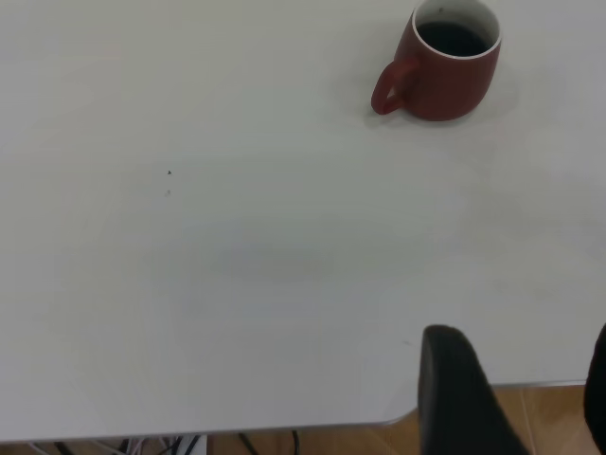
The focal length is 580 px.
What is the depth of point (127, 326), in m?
0.490
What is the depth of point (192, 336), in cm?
48.7
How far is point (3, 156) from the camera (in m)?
0.562
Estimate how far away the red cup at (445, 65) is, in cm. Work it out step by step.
True size ~ 9.5 cm
Edges: (400, 42), (488, 87)
Size in pixels = sqrt((488 - 400)**2 + (87 - 42)**2) = 99 px
Depth = focal length * true size / size in pixels = 580 * 9.5 / 99 = 55.7 cm
